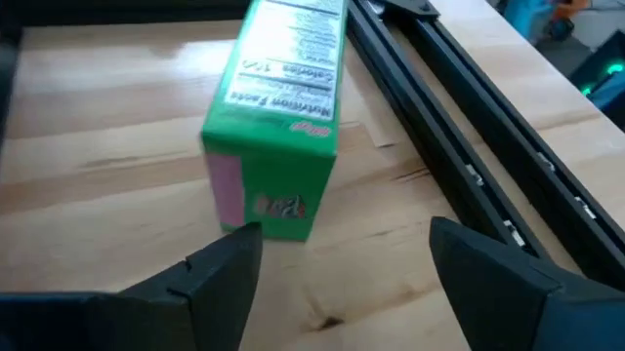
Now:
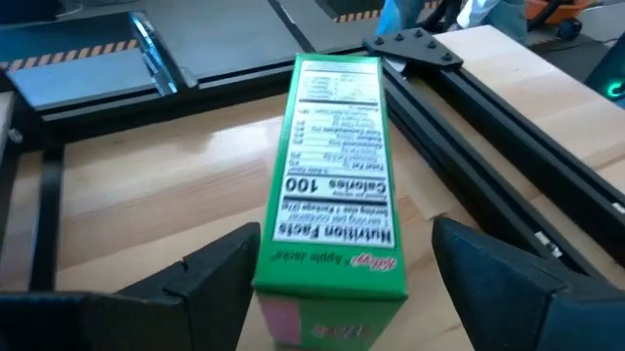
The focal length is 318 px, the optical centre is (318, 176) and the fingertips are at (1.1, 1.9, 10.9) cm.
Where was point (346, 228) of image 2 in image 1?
[291, 102]
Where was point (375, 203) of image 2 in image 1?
[321, 87]
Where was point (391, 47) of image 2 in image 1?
out of view
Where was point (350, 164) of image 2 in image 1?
[304, 55]
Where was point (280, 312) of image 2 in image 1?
[223, 161]
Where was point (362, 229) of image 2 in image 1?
[306, 104]
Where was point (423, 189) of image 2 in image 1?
[378, 121]
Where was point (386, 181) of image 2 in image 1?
[334, 73]
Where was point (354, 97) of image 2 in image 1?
[318, 5]
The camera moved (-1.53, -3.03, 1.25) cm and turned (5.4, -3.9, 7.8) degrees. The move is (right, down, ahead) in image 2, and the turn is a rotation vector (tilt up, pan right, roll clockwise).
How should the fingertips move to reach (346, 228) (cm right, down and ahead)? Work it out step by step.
Same point in image 1: (291, 102)
Lens distortion: small
Without the rotation = (291, 102) rotated by (-5.4, 3.9, -7.8) degrees = (305, 136)
Shift in y = 136 - 228 = -92 px
Pixels from centre = 136 - 176 = -40 px
Depth = (focal length * move down - pixels from centre * move ahead) / shift = (318 * (-3.03) - (-40) * 1.25) / (-92) = (-963.54 - (-50)) / (-92) = -913.54 / (-92) = 9.9 cm
Right of the camera = (x - centre x) * depth / focal length = (346 - 318) * 9.9 / 318 = 0.9 cm
Down from the camera = (y - centre y) * depth / focal length = (228 - 176) * 9.9 / 318 = 1.6 cm
From the fingertips = (right, down, depth) - fingertips = (0.9, 1.6, 9.9) - (1.1, 1.9, 10.9) = (-0.2, -0.3, -1.0) cm
Between the fingers? yes
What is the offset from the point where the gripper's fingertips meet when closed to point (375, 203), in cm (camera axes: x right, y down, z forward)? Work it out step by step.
Same point in image 1: (321, 87)
Lens distortion: small
Without the rotation = (321, 87) rotated by (-5.4, 3.9, -7.8) degrees = (332, 117)
Shift in y = 117 - 203 = -86 px
Pixels from centre = 117 - 176 = -59 px
Depth = (focal length * move down - pixels from centre * move ahead) / shift = (318 * (-3.03) - (-59) * 1.25) / (-86) = (-963.54 - (-73.75)) / (-86) = -889.79 / (-86) = 10.3 cm
Right of the camera = (x - centre x) * depth / focal length = (375 - 318) * 10.3 / 318 = 1.8 cm
Down from the camera = (y - centre y) * depth / focal length = (203 - 176) * 10.3 / 318 = 0.9 cm
From the fingertips = (right, down, depth) - fingertips = (1.8, 0.9, 10.3) - (1.1, 1.9, 10.9) = (0.7, -1.0, -0.6) cm
Between the fingers? maybe
